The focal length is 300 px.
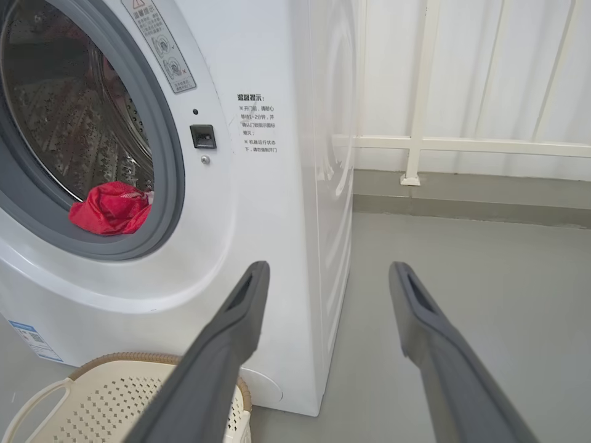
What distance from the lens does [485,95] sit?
857 mm

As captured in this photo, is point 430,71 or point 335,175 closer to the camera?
point 335,175

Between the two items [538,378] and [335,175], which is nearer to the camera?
[335,175]

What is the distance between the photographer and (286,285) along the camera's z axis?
32.1cm

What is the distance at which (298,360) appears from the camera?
0.385 meters

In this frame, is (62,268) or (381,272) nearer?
(62,268)

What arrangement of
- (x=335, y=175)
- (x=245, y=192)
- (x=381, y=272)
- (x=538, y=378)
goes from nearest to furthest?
(x=245, y=192) < (x=335, y=175) < (x=538, y=378) < (x=381, y=272)

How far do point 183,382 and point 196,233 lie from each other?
0.976 feet

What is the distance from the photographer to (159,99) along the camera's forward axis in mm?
274

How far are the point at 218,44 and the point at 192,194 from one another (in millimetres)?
150

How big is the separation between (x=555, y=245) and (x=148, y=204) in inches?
39.53

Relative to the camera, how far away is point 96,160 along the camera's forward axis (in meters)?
0.621

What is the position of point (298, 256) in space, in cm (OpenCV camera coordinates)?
(0.3, 3.4, 29.7)

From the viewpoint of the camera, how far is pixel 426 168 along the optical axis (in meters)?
1.082

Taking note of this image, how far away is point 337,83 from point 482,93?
765 millimetres

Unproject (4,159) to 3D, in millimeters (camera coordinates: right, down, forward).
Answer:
(-389, -83, 413)

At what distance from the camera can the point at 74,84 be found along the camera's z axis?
57.9 centimetres

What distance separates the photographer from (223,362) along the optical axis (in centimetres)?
6.5

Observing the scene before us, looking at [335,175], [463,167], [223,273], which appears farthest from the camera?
[463,167]

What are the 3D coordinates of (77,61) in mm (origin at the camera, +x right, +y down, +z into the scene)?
(-400, -294, 563)

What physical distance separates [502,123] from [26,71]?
1.161 m

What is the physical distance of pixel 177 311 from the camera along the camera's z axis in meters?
0.396

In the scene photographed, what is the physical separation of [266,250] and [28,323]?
0.515 metres
